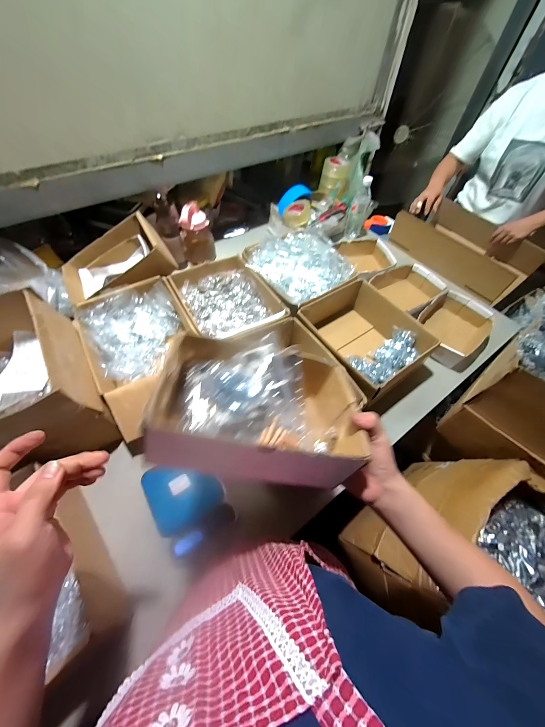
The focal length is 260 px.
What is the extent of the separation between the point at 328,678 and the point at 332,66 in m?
1.387

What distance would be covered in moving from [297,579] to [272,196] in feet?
4.887

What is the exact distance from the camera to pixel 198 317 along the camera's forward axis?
2.600ft

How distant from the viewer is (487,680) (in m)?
0.188

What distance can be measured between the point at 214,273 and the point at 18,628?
2.623 ft

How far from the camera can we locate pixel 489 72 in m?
1.452

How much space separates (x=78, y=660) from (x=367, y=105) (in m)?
1.763

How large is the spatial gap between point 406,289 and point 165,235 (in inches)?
33.92

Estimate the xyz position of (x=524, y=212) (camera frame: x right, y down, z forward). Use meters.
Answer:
(1.010, -0.608, 1.027)

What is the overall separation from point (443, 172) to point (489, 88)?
1.102 meters

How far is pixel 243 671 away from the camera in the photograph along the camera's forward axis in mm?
208

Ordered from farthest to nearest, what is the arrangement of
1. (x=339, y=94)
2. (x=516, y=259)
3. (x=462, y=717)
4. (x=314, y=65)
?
(x=516, y=259) → (x=339, y=94) → (x=314, y=65) → (x=462, y=717)

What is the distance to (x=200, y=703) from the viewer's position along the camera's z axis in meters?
0.195

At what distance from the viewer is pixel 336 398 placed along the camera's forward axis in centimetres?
39.1

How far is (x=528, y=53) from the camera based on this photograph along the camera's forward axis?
1.309 meters

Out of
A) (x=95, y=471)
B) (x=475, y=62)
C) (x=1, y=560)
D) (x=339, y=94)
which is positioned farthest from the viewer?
(x=475, y=62)

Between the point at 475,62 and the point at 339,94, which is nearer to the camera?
the point at 339,94

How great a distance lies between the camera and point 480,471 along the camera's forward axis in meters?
0.564

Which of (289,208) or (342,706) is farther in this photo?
(289,208)

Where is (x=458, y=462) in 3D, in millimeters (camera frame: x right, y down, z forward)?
(473, 252, 650)

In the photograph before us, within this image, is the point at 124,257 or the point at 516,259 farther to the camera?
the point at 516,259

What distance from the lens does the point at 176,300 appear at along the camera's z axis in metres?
0.723

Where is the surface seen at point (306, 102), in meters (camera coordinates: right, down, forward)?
(0.120, -0.907, 0.890)
